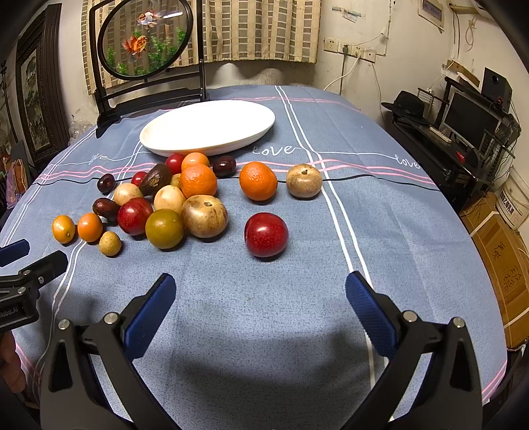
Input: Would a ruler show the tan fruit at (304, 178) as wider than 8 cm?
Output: no
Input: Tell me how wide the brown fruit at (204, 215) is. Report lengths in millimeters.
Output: ~43 mm
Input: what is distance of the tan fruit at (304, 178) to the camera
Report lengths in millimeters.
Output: ~215 mm
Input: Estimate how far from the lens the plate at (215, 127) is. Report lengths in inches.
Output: ~14 in
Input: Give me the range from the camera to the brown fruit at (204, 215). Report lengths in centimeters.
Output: ~17 cm
